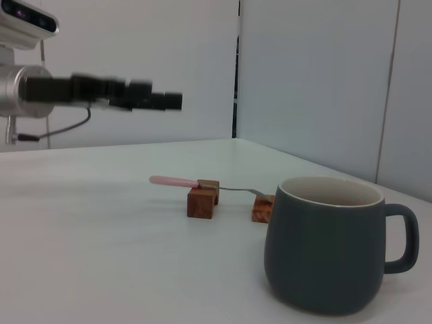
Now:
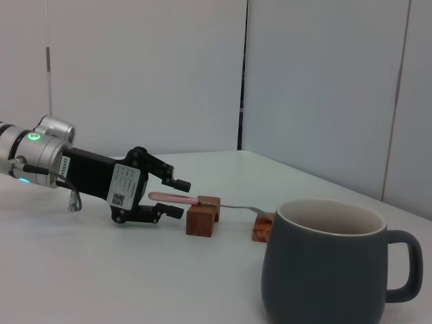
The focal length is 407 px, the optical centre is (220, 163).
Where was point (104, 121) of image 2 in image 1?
[99, 110]
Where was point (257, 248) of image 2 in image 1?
[257, 228]
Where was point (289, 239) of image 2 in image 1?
[292, 212]
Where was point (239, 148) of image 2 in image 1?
[234, 137]
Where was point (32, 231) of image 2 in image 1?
[35, 216]
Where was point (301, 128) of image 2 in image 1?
[295, 115]
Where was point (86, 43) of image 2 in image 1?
[80, 32]
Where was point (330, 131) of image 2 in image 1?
[324, 117]
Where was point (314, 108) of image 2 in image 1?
[309, 94]
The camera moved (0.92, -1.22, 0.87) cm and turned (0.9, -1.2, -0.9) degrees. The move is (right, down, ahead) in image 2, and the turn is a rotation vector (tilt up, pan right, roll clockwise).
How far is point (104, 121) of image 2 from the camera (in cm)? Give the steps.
Same point in image 1: (99, 110)
Lens distortion: small
Corrected for the turn = (99, 110) rotated by (-0.9, 1.2, 0.9) degrees = (109, 115)
Disparity in y = 115 − 121 = -6 px, too small to triangulate
Depth by eye ≈ 81.1 cm
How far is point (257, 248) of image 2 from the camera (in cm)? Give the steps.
Same point in image 1: (257, 228)
Lens distortion: small
Corrected for the turn = (257, 228) rotated by (-0.9, 1.2, 0.9) degrees = (265, 235)
Disparity in y = 235 − 248 = -13 px
Pixels from centre = 235 − 163 = 72 px
Depth = (focal length × move down − pixels from centre × move ahead) ÷ disparity = (407 × (-1.22) − 72 × 0.87) ÷ (-13) = (-496.54 − 62.64) ÷ (-13) = -559.18 ÷ (-13) = 43.0 cm
